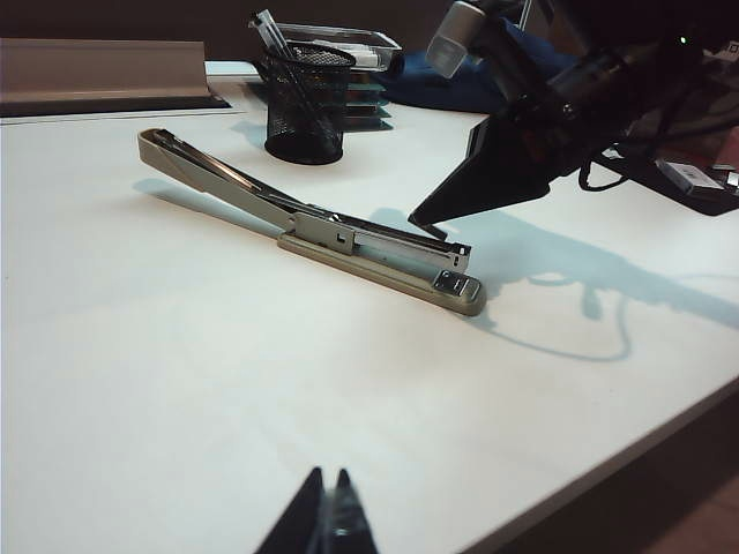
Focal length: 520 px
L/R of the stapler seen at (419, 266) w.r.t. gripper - right
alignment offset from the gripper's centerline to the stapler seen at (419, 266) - right: 3.7 cm; down: 10.2 cm
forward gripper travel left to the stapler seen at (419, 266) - 28.3 cm
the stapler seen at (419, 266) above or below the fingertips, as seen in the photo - above
